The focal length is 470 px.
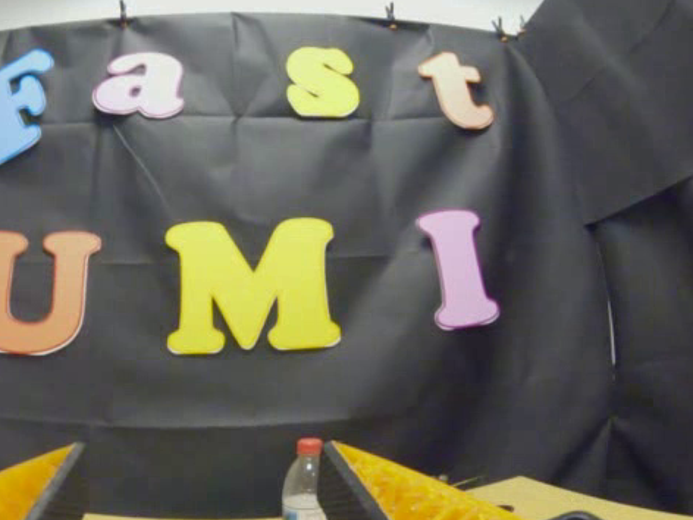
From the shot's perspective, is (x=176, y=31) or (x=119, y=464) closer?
(x=119, y=464)

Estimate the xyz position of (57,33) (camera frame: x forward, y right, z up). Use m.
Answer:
(1.004, -0.772, 0.750)

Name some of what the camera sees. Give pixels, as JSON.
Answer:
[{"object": "red cap", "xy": [310, 448]}]

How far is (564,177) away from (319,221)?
2.355 feet

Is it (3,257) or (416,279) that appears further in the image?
(416,279)

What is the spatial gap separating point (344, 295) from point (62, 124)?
81.7cm

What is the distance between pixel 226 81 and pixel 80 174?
0.459 m

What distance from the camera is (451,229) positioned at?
1121mm

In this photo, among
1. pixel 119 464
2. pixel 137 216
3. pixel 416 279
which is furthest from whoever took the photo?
pixel 416 279

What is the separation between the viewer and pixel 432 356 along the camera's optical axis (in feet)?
3.385

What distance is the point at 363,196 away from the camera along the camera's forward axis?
1.101 metres

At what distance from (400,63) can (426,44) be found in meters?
0.145

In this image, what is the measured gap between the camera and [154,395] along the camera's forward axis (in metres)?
0.838

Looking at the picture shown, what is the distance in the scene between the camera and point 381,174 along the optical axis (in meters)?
1.127

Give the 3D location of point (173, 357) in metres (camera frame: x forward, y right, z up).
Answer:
(0.877, -0.333, -0.227)

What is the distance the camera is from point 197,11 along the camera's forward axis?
1169 mm

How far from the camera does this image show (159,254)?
932mm

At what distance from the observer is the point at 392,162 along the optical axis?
114.1 cm
